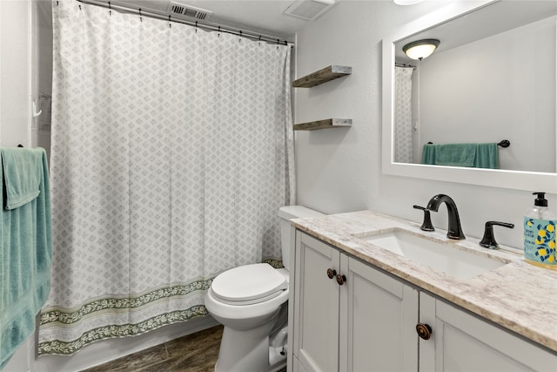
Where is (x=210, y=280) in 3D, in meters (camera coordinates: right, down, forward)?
(-0.50, 0.69, 2.00)

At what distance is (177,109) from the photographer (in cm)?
187

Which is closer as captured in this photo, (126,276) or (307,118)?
(126,276)

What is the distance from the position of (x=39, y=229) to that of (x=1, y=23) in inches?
34.6

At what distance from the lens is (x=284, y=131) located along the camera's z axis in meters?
2.26

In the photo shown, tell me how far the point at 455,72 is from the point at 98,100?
191cm

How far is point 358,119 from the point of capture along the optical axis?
1629 millimetres

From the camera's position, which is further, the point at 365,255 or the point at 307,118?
the point at 307,118

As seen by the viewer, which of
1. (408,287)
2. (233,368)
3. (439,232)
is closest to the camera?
(408,287)

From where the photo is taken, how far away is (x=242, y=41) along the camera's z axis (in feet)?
6.73

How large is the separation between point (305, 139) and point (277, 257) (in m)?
0.99

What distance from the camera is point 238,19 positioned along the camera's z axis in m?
2.00

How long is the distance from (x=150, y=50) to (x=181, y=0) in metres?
0.37

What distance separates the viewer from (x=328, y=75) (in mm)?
1700

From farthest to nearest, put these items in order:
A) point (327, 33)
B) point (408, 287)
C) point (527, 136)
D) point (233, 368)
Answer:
1. point (327, 33)
2. point (233, 368)
3. point (527, 136)
4. point (408, 287)

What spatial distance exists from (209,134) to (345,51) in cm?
106

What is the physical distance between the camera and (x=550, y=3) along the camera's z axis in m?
0.87

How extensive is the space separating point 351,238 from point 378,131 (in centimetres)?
72

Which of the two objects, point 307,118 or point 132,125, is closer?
point 132,125

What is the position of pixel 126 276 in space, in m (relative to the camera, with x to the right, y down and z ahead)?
(-0.96, 0.57, 1.73)

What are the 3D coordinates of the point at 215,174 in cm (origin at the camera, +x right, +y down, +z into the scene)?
(-46, -8, 199)

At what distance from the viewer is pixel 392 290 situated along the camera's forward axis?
79cm

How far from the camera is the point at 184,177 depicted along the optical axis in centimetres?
189
